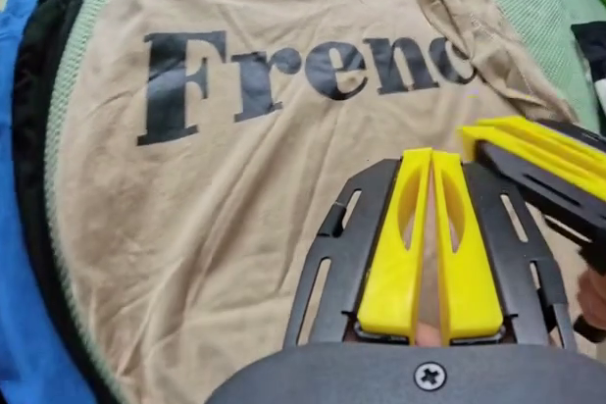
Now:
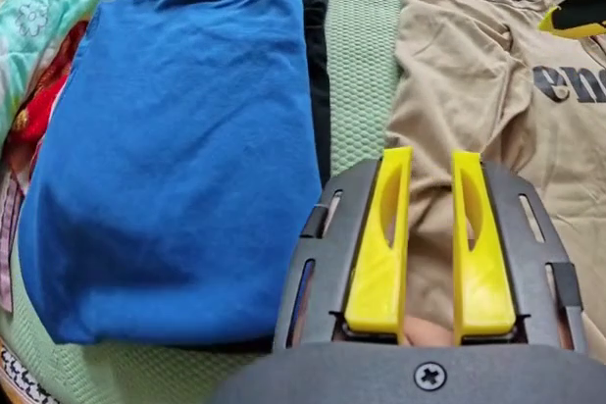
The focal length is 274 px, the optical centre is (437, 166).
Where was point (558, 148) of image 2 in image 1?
[318, 180]
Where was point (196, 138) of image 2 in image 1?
out of view
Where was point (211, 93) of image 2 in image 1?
out of view
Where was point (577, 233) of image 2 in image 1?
hidden
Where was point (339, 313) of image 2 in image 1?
on the gripper
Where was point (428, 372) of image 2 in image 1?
on the gripper
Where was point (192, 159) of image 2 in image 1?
out of view
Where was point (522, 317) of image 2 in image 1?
on the gripper
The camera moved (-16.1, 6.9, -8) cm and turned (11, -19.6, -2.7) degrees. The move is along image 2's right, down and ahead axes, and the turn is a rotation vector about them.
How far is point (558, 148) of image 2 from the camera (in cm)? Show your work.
Match in image 1: (318, 180)
Lens distortion: too large to triangulate
Depth ≈ 29.8 cm
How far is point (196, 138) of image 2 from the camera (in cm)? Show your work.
Match in image 1: out of view, so can't triangulate
Depth ≈ 14.1 cm
